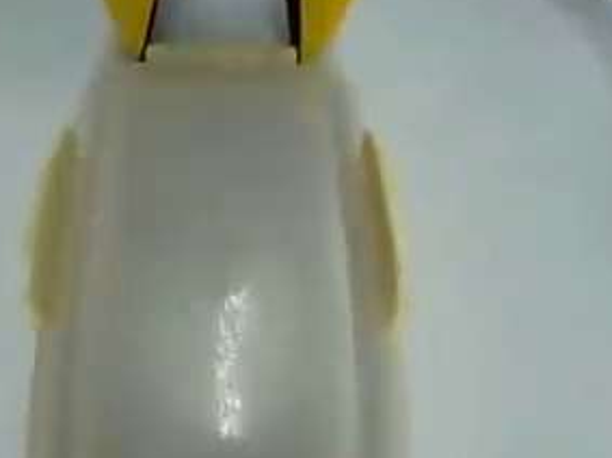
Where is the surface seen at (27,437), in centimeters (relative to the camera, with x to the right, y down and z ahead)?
(-8.1, 5.9, 10.5)

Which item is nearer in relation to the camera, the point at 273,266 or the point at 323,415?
the point at 323,415

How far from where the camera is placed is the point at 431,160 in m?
0.187

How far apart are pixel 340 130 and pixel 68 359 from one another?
0.431ft

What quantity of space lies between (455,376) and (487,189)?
0.085 metres

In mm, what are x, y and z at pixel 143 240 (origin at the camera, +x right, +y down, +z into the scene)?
(-52, 3, 142)

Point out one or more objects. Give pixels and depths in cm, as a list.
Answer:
- container (223,310): 13.5 cm

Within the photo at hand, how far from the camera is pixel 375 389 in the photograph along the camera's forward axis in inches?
5.26

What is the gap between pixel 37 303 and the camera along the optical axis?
126 mm

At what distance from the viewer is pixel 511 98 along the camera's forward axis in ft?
0.748

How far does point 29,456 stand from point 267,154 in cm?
13.1

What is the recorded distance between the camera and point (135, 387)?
0.387 ft

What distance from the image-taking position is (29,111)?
0.166m

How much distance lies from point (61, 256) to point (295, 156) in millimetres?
90

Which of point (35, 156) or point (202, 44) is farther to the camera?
point (202, 44)

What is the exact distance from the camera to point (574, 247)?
0.608 ft

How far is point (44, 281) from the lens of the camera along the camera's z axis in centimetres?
13.0

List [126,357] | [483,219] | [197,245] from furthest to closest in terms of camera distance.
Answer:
[483,219] > [197,245] > [126,357]
